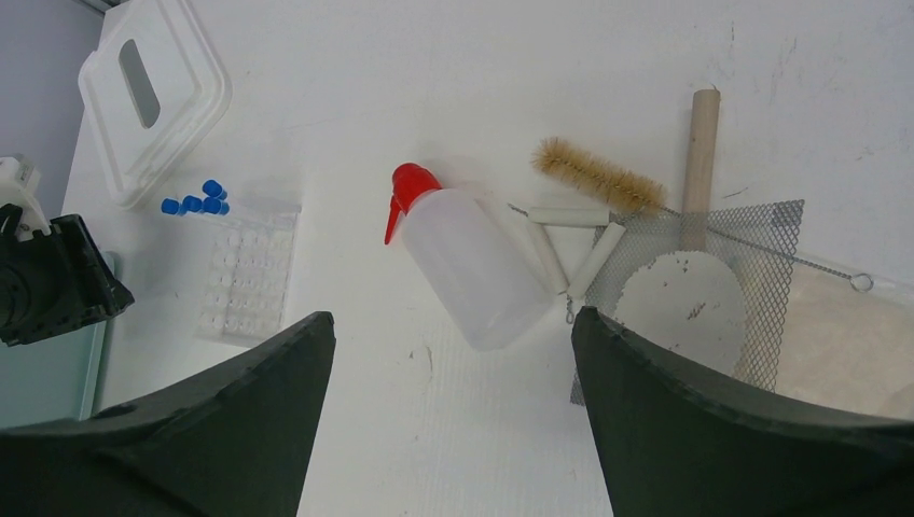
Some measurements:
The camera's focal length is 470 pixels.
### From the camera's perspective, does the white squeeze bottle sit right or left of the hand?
Right

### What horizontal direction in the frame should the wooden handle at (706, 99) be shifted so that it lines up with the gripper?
Left

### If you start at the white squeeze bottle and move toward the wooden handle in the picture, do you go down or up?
Up

